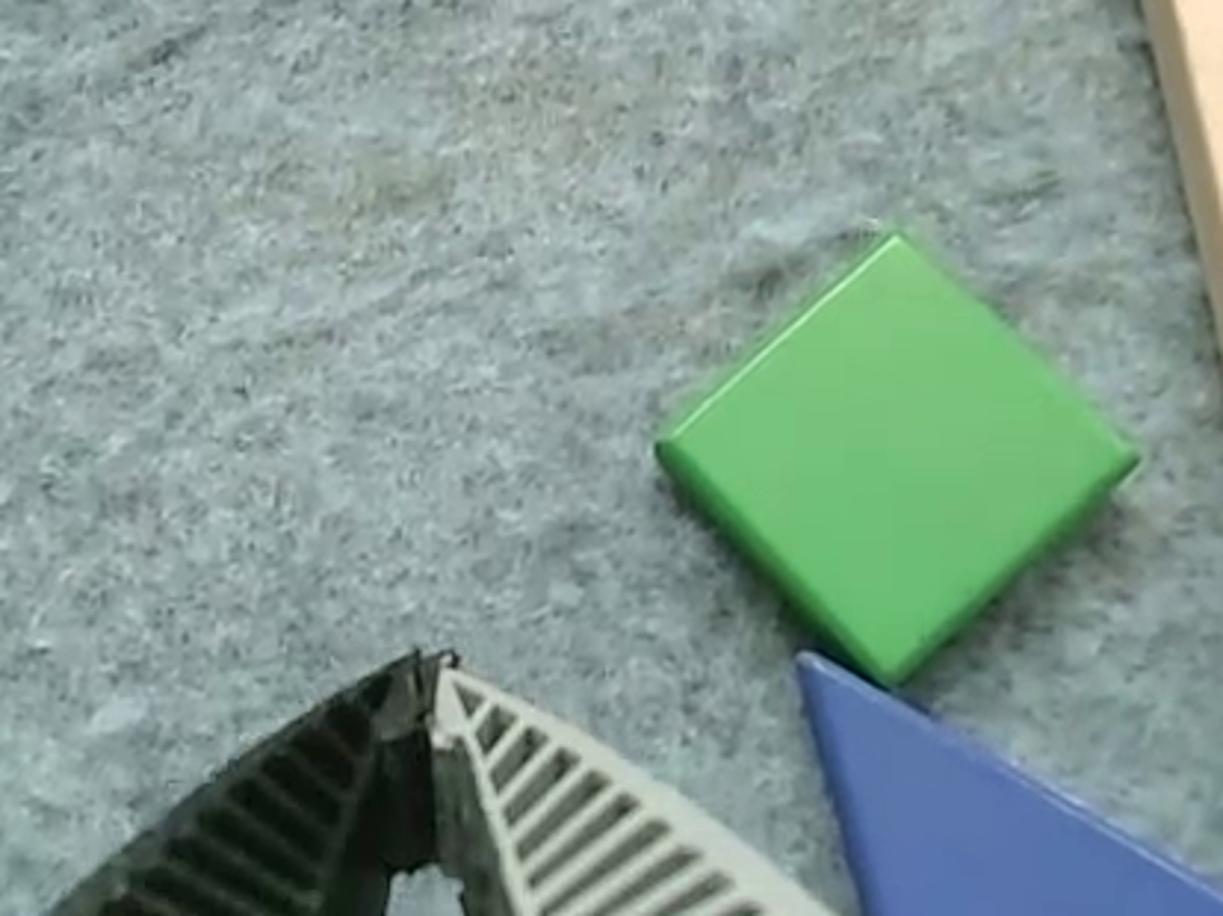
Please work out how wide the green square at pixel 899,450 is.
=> 36 millimeters.
